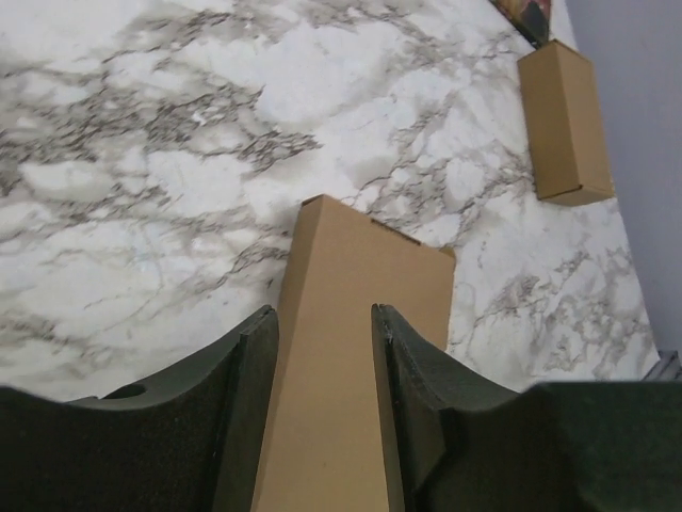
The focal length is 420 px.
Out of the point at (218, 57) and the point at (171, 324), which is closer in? The point at (171, 324)
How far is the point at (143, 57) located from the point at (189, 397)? 246 millimetres
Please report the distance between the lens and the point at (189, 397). 70 millimetres
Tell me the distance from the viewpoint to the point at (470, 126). 438 millimetres
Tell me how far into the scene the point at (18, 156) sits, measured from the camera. 202 millimetres
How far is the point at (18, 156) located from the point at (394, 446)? 224 millimetres
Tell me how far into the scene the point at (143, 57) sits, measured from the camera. 245 millimetres
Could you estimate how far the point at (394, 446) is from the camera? 87 millimetres
